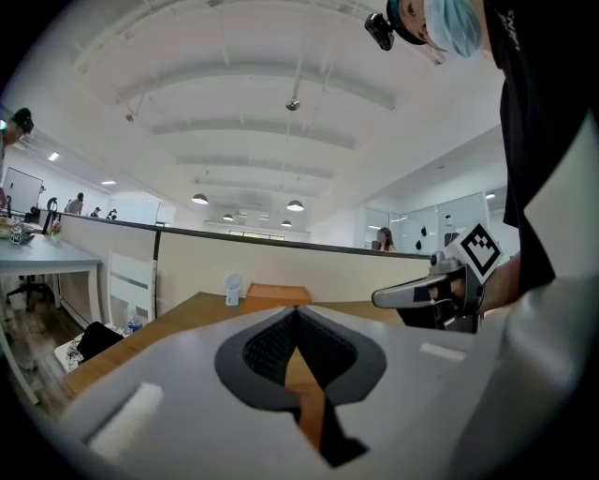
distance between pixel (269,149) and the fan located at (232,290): 3.9 m.
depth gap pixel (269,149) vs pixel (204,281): 2.8 m.
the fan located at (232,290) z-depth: 0.5 m.
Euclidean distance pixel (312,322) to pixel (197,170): 5.5 m.
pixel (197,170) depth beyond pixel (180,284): 3.3 m.
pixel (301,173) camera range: 4.2 m.
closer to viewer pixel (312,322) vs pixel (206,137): Pixel (312,322).
